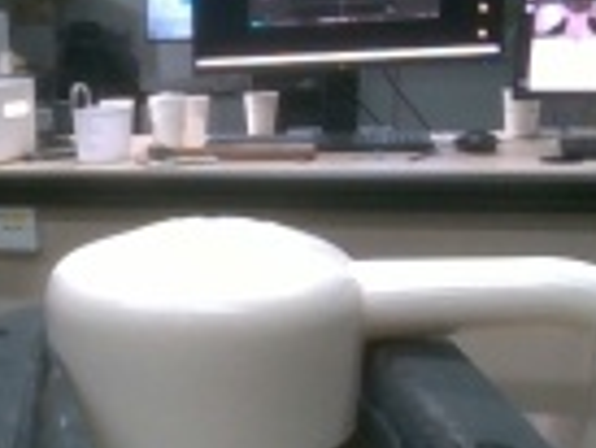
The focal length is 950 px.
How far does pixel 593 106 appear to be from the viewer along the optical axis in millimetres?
1924

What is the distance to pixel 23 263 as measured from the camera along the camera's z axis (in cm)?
170.2

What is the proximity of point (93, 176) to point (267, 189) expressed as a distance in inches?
9.39

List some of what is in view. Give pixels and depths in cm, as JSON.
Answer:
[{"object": "desk", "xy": [324, 176], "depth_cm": 125.4}]

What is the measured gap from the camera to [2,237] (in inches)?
66.71

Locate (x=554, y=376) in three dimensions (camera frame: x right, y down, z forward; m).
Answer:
(0.420, 0.260, 1.685)

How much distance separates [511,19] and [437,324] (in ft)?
6.296

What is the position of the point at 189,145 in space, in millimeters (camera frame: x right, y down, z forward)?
(-223, -156, 1917)

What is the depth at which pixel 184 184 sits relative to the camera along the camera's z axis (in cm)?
128.5

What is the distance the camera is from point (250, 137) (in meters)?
2.044

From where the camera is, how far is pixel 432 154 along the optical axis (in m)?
1.818

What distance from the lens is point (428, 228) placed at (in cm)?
161.7

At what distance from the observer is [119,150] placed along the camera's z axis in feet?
5.905

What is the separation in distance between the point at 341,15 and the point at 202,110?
33.3 centimetres
